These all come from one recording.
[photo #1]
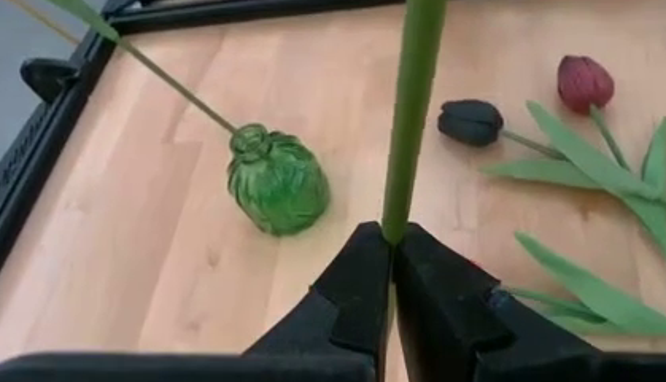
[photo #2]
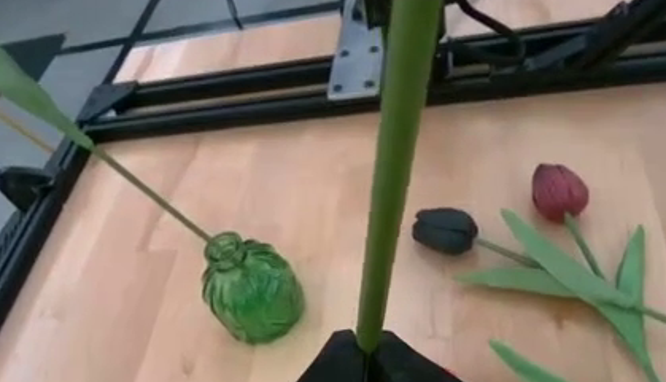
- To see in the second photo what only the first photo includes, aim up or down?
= down
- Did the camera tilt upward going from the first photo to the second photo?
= yes
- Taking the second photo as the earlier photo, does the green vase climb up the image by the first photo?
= yes
